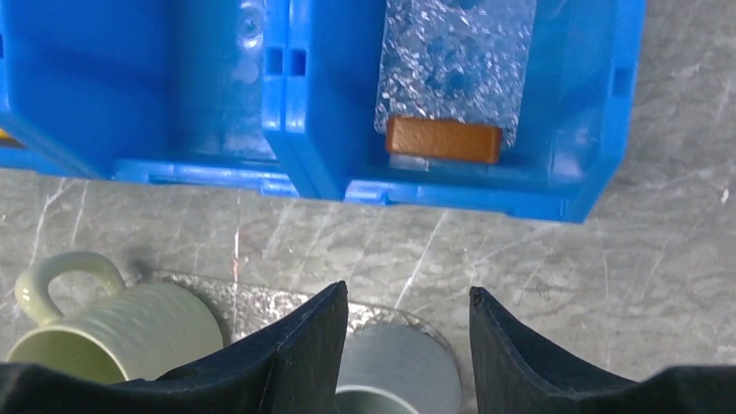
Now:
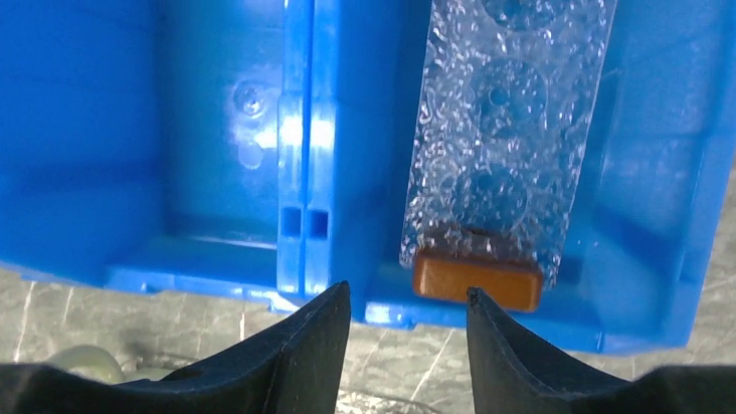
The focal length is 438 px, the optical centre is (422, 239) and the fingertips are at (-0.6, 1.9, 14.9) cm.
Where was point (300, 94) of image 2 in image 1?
out of view
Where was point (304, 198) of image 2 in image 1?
[285, 38]
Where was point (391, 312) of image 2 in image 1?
[374, 206]
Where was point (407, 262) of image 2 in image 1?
[381, 127]
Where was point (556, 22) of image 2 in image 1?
out of view
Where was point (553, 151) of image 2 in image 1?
[507, 14]
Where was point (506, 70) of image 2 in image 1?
out of view
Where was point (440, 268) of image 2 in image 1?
[409, 123]
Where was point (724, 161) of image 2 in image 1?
out of view
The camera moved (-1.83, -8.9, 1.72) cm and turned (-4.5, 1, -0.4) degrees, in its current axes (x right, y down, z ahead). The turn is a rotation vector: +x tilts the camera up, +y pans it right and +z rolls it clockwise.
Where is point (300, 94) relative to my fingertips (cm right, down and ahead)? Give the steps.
In image 1: out of view, so can't triangulate
Depth by eye ≈ 15.8 cm
Right of the camera = (x - centre x) * depth / focal length = (300 - 422) * 15.8 / 438 = -4.4 cm
Down from the camera = (y - centre y) * depth / focal length = (94 - 239) * 15.8 / 438 = -5.2 cm
From the fingertips = (right, down, depth) - fingertips = (-4.4, -5.2, 15.8) - (-0.6, 1.9, 14.9) = (-3.8, -7.1, 0.9) cm
If I closed now, would that point be between the fingertips? no
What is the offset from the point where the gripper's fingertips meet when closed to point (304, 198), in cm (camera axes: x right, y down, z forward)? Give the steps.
In image 1: (285, 38)
Lens distortion: small
Corrected for the turn = (285, 38) rotated by (4.5, -1, 0.4) degrees = (272, -8)
Shift in y = -8 - 198 = -206 px
Pixels from centre = -8 - 239 = -247 px
Depth = (focal length * move down - pixels from centre * move ahead) / shift = (438 * (-8.9) - (-247) * 1.72) / (-206) = (-3898.2 - (-424.84)) / (-206) = -3473.36 / (-206) = 16.9 cm
Right of the camera = (x - centre x) * depth / focal length = (304 - 422) * 16.9 / 438 = -4.6 cm
Down from the camera = (y - centre y) * depth / focal length = (198 - 239) * 16.9 / 438 = -1.6 cm
From the fingertips = (right, down, depth) - fingertips = (-4.6, -1.6, 16.9) - (-0.6, 1.9, 14.9) = (-4.0, -3.5, 2.0) cm
If I closed now, would that point be between the fingertips? no
